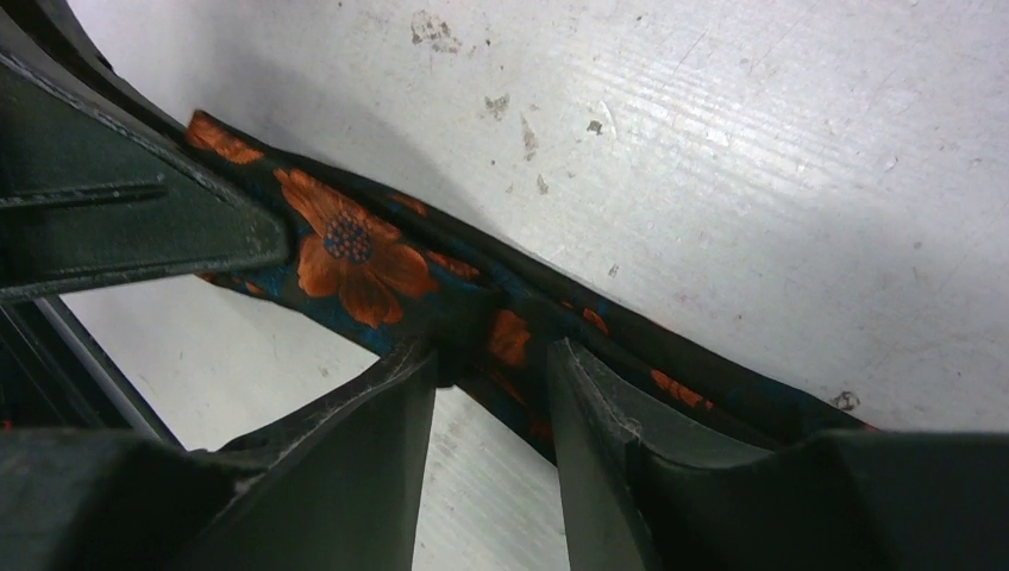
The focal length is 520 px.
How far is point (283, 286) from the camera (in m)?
0.166
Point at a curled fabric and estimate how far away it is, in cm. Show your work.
Pixel: (394, 274)
Edges: (470, 395), (536, 262)
Size in the image = √((536 - 470)² + (395 - 262)²) = 148 px
Actual size ≈ 4.8 cm
Depth = focal length · actual size / size in the image = 520 · 4.8 / 148 = 16.9 cm
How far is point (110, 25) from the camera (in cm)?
25.8
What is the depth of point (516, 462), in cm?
16.7
